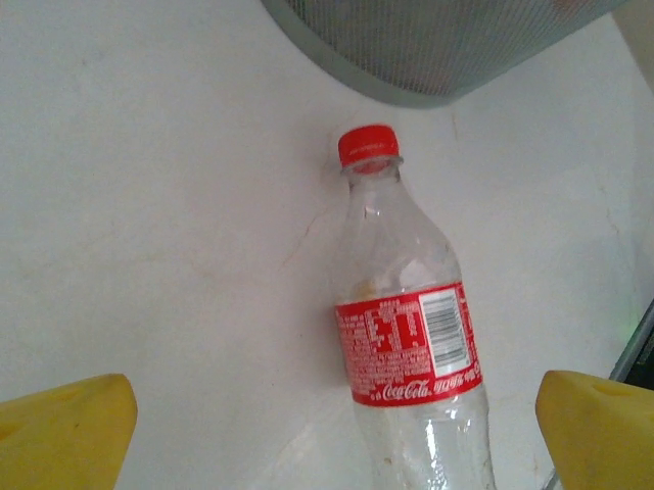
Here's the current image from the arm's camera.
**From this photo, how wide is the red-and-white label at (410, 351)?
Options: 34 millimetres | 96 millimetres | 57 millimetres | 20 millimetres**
57 millimetres

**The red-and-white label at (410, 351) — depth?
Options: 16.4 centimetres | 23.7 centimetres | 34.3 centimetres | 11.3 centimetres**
16.4 centimetres

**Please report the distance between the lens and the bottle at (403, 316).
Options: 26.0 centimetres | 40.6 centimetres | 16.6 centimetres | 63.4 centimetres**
16.6 centimetres

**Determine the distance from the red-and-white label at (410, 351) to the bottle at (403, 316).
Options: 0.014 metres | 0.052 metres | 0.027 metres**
0.014 metres

